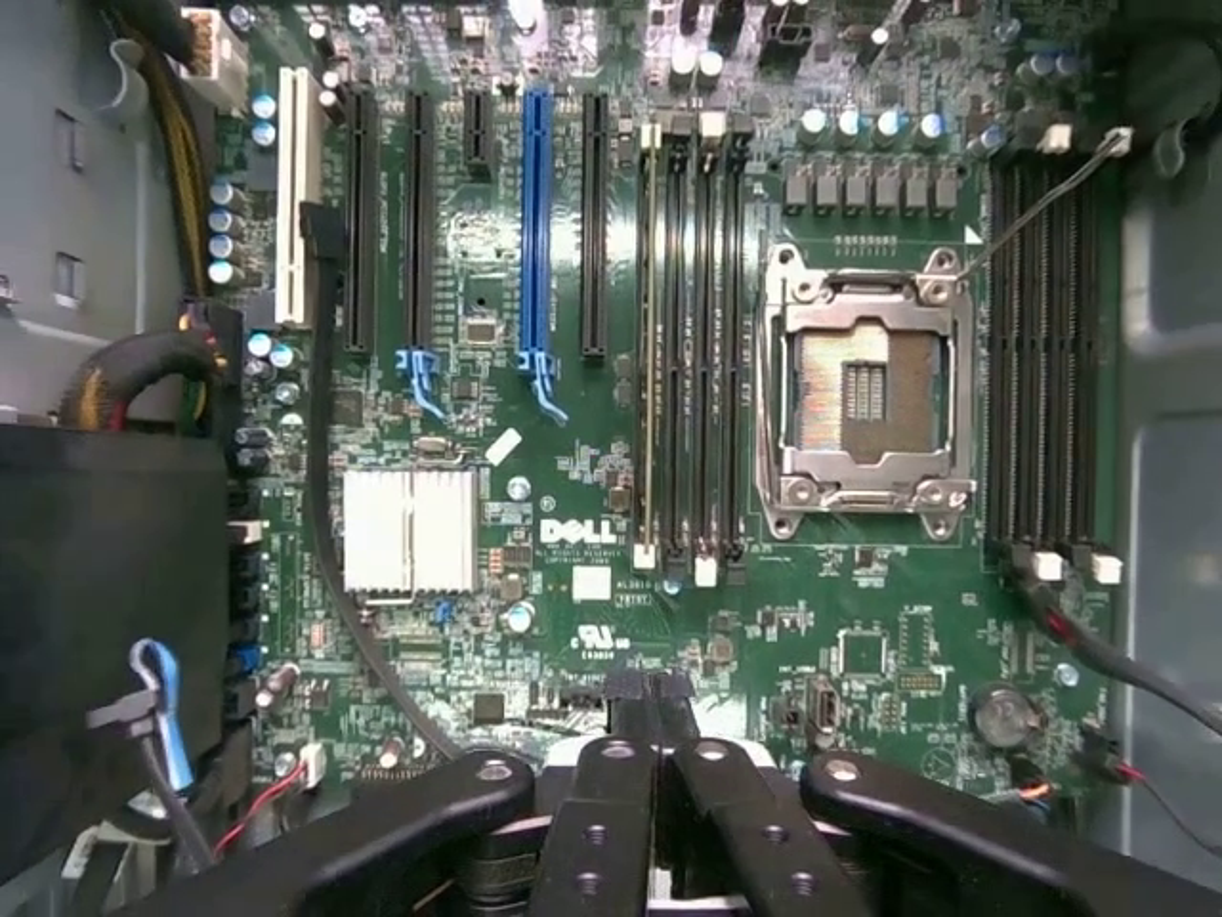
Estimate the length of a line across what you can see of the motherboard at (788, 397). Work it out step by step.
Real size ≈ 31.0 cm
Edges: (243, 397), (1114, 397)
Size in pixels = 1114 − 243 = 871 px
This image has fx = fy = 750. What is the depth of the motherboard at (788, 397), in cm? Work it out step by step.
Depth = focal length × real size / size in pixels = 750 × 31.0 / 871 = 26.7 cm
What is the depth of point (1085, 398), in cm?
26.3
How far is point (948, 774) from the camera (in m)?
0.267
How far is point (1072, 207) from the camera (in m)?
0.264
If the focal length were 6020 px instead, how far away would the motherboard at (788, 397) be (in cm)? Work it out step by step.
Depth = focal length × real size / size in pixels = 6020 × 31.0 / 871 = 214.3 cm
